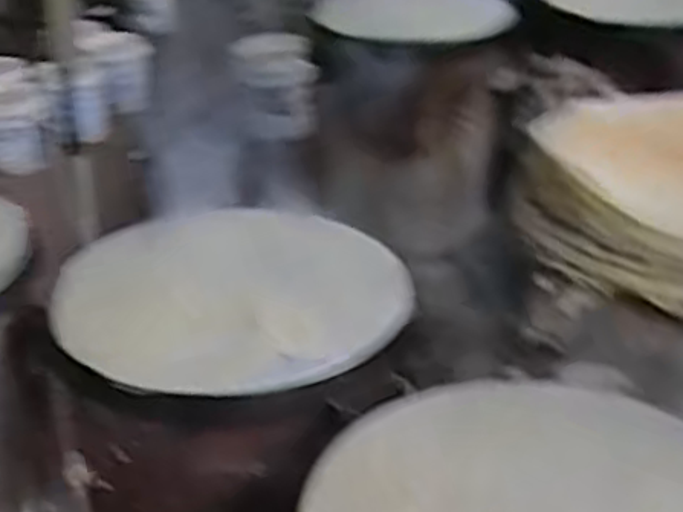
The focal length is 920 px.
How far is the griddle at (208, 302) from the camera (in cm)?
95.5
